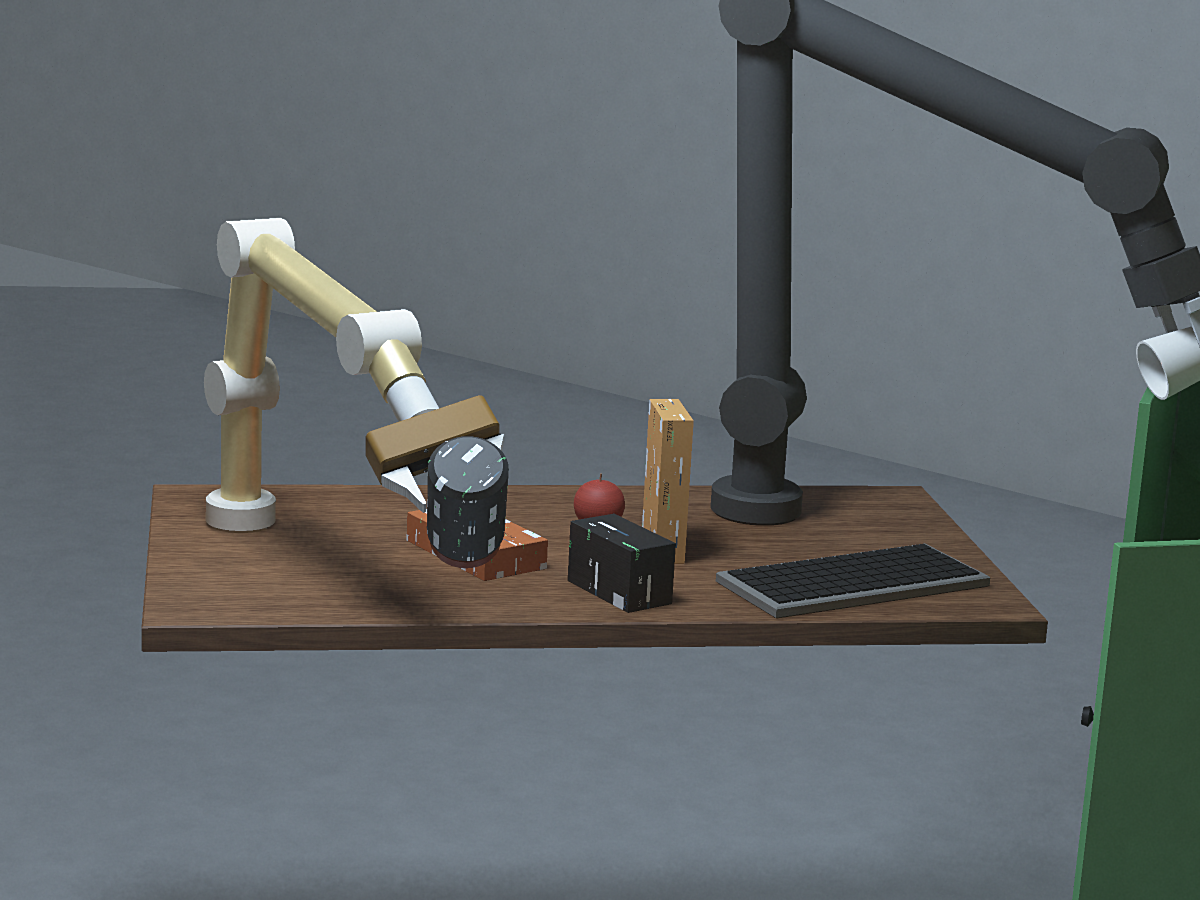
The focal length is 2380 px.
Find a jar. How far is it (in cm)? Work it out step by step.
Pixel: (466, 501)
Edges: (427, 500), (506, 503)
Span in pixels = sqrt((506 - 427)**2 + (503 - 500)**2) = 79 px
Real span ~ 7.9 cm
Distance = focal length * real span / span in pixels = 2380 * 7.9 / 79 = 238.0 cm
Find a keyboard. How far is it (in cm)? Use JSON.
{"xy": [851, 580], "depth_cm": 276.2}
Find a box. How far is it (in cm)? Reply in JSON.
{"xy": [668, 472], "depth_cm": 280.3}
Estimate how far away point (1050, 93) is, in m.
5.389
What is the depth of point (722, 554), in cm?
288.1
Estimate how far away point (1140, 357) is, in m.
2.836
